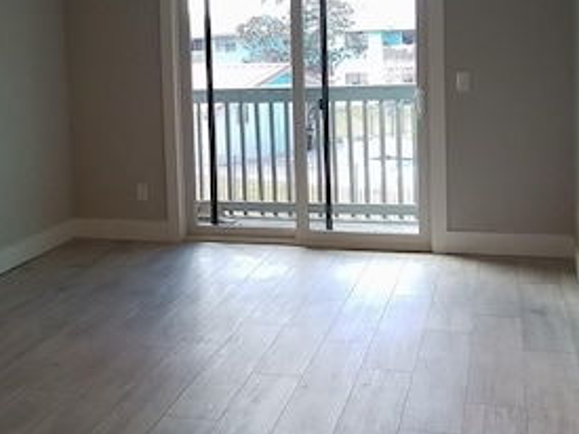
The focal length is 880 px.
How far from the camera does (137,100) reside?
5.97 meters

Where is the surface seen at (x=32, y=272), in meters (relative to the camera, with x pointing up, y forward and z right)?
(-0.35, 5.27, -1.57)

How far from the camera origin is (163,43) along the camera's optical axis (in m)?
5.84

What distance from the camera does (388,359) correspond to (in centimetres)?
390

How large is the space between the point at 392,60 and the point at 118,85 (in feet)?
6.12

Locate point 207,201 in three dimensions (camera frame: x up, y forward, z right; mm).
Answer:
(113, 6213, -585)

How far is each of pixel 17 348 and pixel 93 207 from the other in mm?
2310

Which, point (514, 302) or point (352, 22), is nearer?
point (514, 302)

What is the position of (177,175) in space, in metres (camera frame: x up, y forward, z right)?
(0.28, 6.02, -0.77)

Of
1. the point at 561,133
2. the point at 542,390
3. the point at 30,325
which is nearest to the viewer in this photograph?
the point at 542,390

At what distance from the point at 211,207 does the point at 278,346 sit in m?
2.33

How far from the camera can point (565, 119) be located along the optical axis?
213 inches

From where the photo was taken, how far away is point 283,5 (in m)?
5.74

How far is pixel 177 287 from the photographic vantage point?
4985mm

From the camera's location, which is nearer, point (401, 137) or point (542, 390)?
point (542, 390)

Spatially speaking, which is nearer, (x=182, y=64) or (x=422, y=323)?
(x=422, y=323)

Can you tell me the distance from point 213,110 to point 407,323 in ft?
7.68

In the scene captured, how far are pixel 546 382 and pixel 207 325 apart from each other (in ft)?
5.03

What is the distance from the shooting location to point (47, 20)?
572 centimetres

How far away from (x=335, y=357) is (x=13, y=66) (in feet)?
9.30

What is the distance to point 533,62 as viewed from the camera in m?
5.38

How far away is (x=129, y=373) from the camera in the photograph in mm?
3701

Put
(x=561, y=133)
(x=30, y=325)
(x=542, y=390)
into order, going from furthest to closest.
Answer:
(x=561, y=133), (x=30, y=325), (x=542, y=390)
